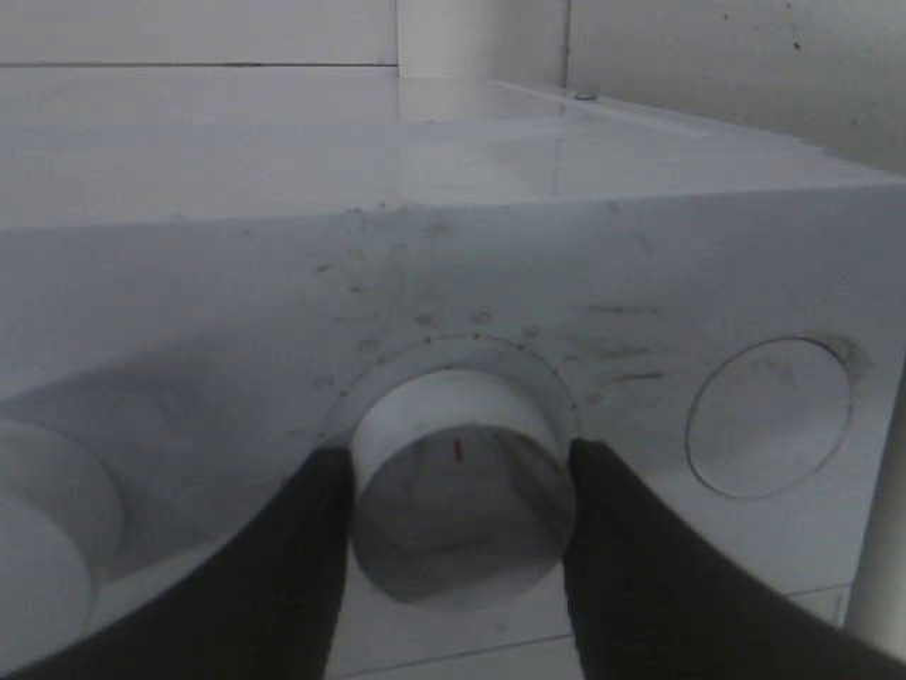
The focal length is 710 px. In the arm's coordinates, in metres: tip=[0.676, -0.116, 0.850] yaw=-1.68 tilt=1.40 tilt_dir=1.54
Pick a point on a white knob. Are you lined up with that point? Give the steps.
White knob: pixel (460, 483)
Where the gripper would land, going straight down: (454, 496)
Gap right in the image ≈ 0.010 m
Gap up in the image ≈ 0.011 m
Image right, in the arm's axes = (cos(yaw), sin(yaw)) = (cos(-1.68), sin(-1.68)) = (-0.109, -0.994)
Image up, in the arm's axes = (-sin(yaw), cos(yaw)) = (0.994, -0.109)
Move = gap right · image right + gap up · image up = 0.010 · (-0.109, -0.994) + 0.011 · (0.994, -0.109) = (0.010, -0.011) m
New position = tip + move = (0.676, -0.116) + (0.010, -0.011) = (0.686, -0.127) m
Length of the move = √(0.010² + (-0.011)²) = 0.015 m
Lined up (within 0.02 m)? 0.015 < 0.02, so yes
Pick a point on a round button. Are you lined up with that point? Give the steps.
Round button: pixel (772, 417)
Where the gripper would land, going straight down: (454, 496)
Gap right in the image ≈ -0.008 m, ignoring height (the point only appears right of the landing spot because of the viewpoint)
Gap up in the image ≈ 0.003 m
Image right, in the arm's axes = (cos(yaw), sin(yaw)) = (cos(-1.68), sin(-1.68)) = (-0.109, -0.994)
Image up, in the arm's axes = (-sin(yaw), cos(yaw)) = (0.994, -0.109)
Move = gap right · image right + gap up · image up = -0.008 · (-0.109, -0.994) + 0.003 · (0.994, -0.109) = (0.004, 0.008) m
New position = tip + move = (0.676, -0.116) + (0.004, 0.008) = (0.680, -0.108) m
Length of the move = √(0.004² + 0.008²) = 0.009 m
Lined up (within 0.02 m)? 0.009 < 0.02, so yes
